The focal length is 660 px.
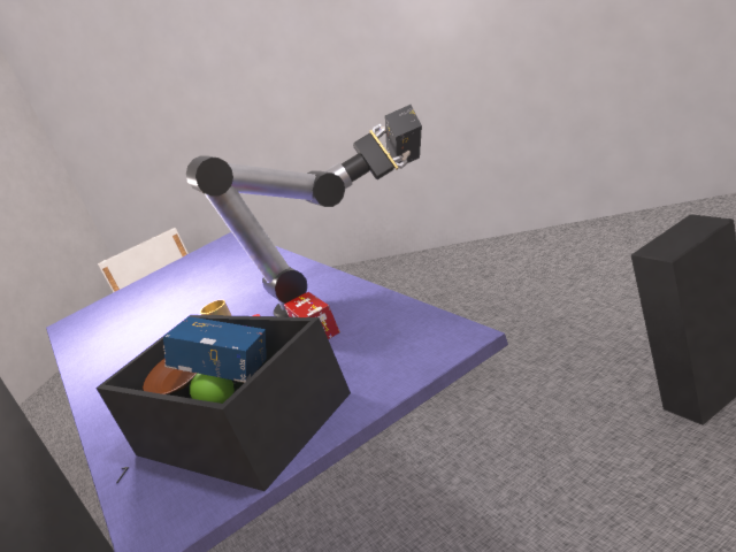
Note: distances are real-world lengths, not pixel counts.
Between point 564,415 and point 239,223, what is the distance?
149.2 cm

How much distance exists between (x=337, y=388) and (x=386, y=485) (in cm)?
129.8

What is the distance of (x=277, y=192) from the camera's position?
5.122 feet

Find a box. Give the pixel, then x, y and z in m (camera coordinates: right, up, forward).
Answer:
(215, 349), at (-0.273, -0.131, 1.169)

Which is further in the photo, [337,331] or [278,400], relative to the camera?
[337,331]

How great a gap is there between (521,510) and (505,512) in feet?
0.164

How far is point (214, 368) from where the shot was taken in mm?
1185

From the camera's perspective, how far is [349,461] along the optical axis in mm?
2584

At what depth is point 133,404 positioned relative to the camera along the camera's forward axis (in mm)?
1183

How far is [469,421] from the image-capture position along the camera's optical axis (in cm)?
256.5

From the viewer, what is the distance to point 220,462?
1.111 meters

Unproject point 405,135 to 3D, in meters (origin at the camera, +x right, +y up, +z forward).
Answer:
(0.088, 0.337, 1.595)

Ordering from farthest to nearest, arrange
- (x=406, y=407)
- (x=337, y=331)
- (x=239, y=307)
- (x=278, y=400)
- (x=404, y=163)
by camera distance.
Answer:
(x=239, y=307) > (x=404, y=163) > (x=337, y=331) > (x=406, y=407) > (x=278, y=400)

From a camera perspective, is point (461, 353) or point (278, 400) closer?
point (278, 400)

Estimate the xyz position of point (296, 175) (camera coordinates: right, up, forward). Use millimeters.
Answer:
(-174, 242, 1586)

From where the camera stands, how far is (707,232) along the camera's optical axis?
2.020 m

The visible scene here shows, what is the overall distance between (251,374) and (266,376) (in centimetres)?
12.3

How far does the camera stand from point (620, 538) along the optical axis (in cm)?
189.8
